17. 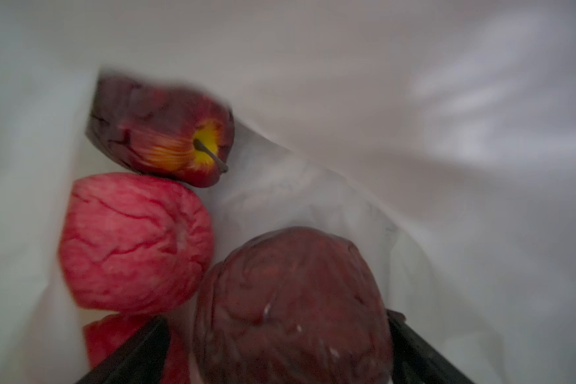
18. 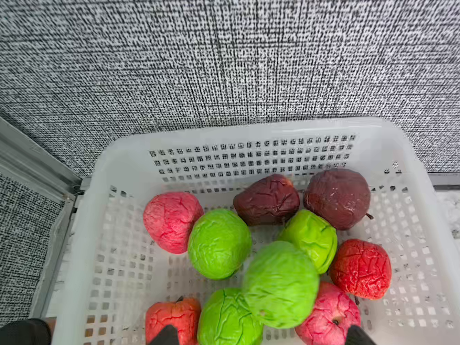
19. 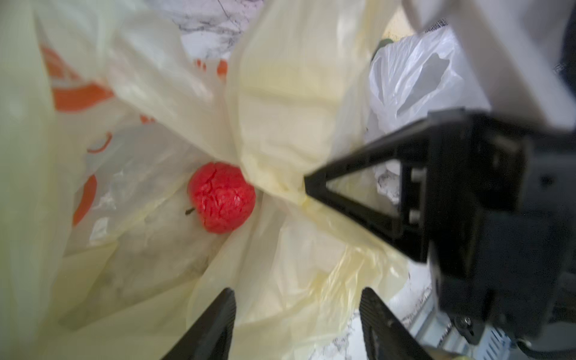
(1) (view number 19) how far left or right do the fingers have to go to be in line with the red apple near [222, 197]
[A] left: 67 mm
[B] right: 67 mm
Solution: [A] left: 67 mm
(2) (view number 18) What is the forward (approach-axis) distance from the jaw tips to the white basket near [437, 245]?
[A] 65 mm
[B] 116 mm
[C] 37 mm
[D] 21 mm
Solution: [B] 116 mm
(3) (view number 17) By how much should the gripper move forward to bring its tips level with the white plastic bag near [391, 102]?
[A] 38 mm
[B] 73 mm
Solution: [B] 73 mm
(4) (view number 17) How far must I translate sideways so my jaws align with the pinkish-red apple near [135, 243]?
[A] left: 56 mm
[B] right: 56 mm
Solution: [A] left: 56 mm
